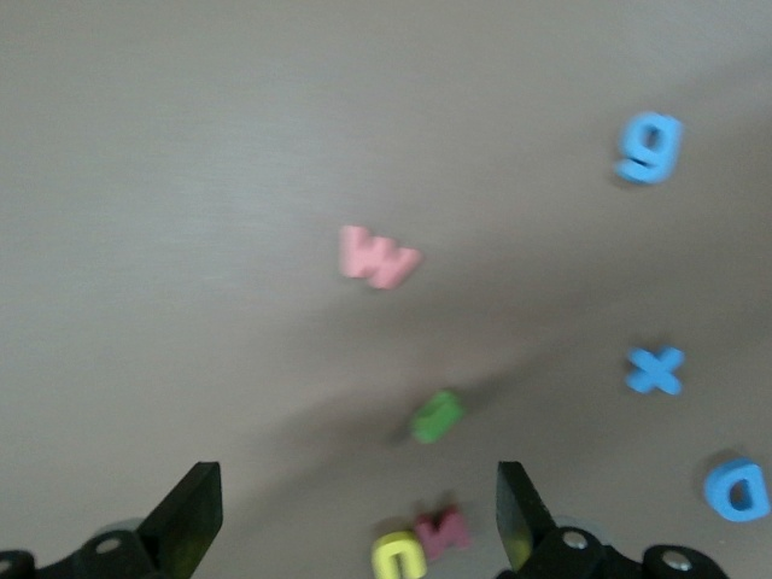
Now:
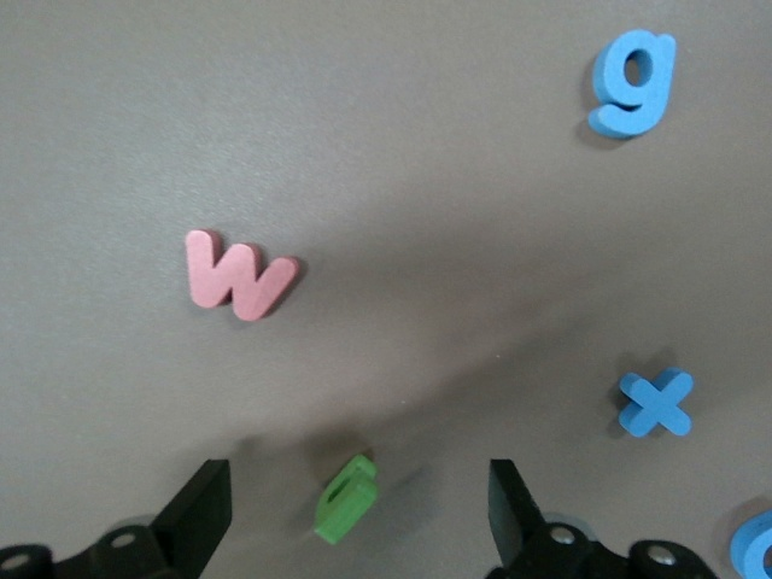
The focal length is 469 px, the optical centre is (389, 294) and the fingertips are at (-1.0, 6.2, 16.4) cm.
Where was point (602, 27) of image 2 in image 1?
[628, 106]
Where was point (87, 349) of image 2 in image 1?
[263, 299]
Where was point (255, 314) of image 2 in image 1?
[388, 284]
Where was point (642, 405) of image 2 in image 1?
[646, 371]
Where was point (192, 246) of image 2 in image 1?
[346, 235]
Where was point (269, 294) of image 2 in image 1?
[399, 272]
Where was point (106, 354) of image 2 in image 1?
[276, 303]
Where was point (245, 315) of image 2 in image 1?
[381, 284]
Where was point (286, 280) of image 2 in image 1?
[412, 263]
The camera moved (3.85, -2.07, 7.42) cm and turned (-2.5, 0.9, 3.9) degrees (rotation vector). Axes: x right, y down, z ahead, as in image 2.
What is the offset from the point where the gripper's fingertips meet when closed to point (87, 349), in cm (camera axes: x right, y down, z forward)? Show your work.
In image 1: (263, 299)
Lens distortion: small
Without the rotation = (263, 299) rotated by (2.5, -0.9, -3.9) degrees = (255, 287)
Shift in x = 255 - 87 = 168 px
Pixels from centre = 255 - 389 = -134 px
Depth = (focal length * move right - pixels from centre * move ahead) / shift = (469 * 3.85 - (-134) * 7.42) / 168 = (1805.65 - (-994.28)) / 168 = 2799.93 / 168 = 16.7 cm
Right of the camera ~ -10.9 cm
Down from the camera ~ 2.0 cm
From the fingertips = (right, down, depth) - fingertips = (-10.9, 2.0, 16.7) - (-1.0, 6.2, 16.4) = (-9.9, -4.2, 0.3) cm
Would the fingertips close on that exact spot? no
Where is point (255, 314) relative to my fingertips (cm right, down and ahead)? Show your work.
In image 1: (388, 284)
Lens distortion: small
Without the rotation = (388, 284) rotated by (2.5, -0.9, -3.9) degrees = (379, 264)
Shift in x = 379 - 255 = 124 px
Pixels from centre = 379 - 389 = -10 px
Depth = (focal length * move right - pixels from centre * move ahead) / shift = (469 * 3.85 - (-10) * 7.42) / 124 = (1805.65 - (-74.2)) / 124 = 1879.85 / 124 = 15.2 cm
Right of the camera = (x - centre x) * depth / focal length = (255 - 389) * 15.2 / 469 = -4.3 cm
Down from the camera = (y - centre y) * depth / focal length = (314 - 294) * 15.2 / 469 = 0.6 cm
From the fingertips = (right, down, depth) - fingertips = (-4.3, 0.6, 15.2) - (-1.0, 6.2, 16.4) = (-3.3, -5.6, -1.2) cm
Would the fingertips close on that exact spot? no
